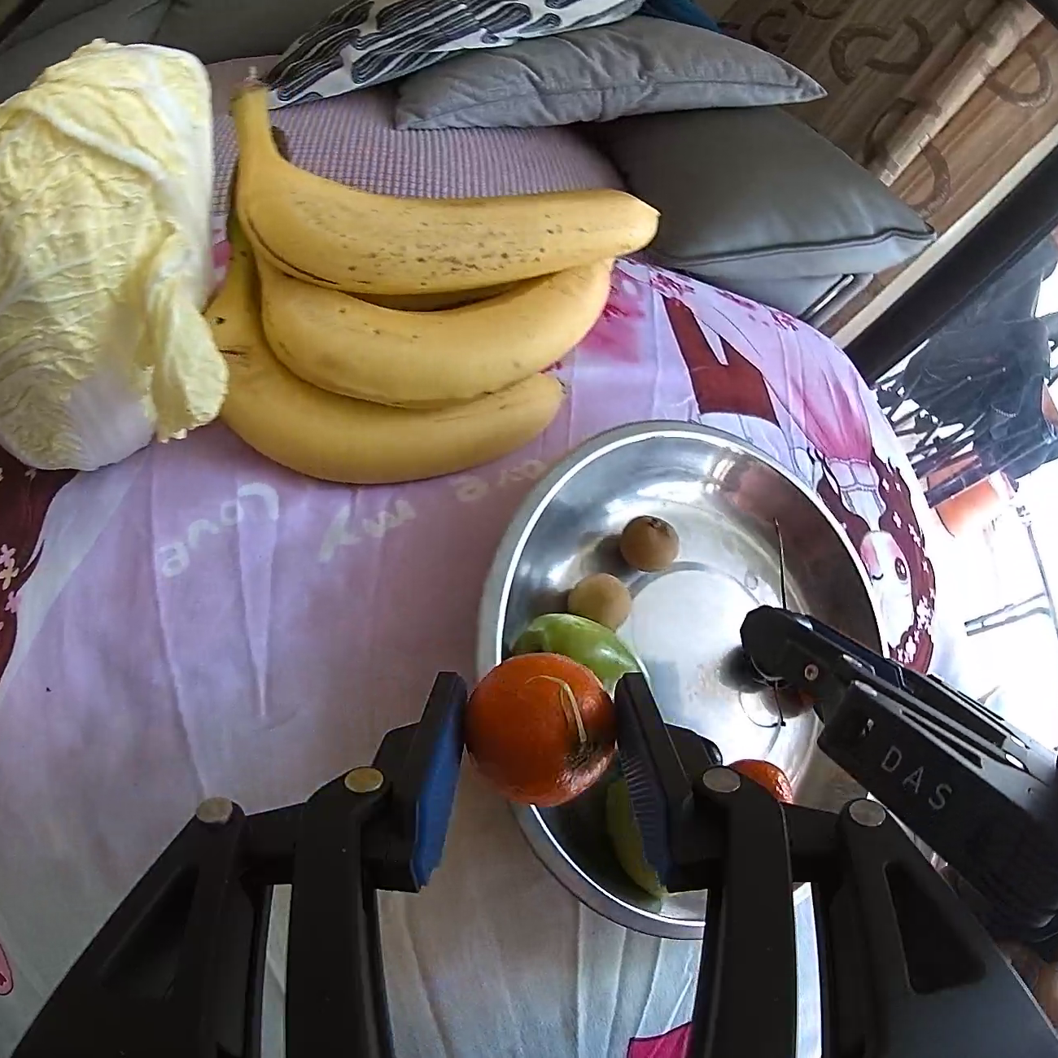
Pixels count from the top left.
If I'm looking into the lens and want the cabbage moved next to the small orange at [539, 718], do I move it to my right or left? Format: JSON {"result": "left"}
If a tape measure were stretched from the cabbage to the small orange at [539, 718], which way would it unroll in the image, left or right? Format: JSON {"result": "right"}
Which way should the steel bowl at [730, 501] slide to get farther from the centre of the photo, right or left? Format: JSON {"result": "right"}
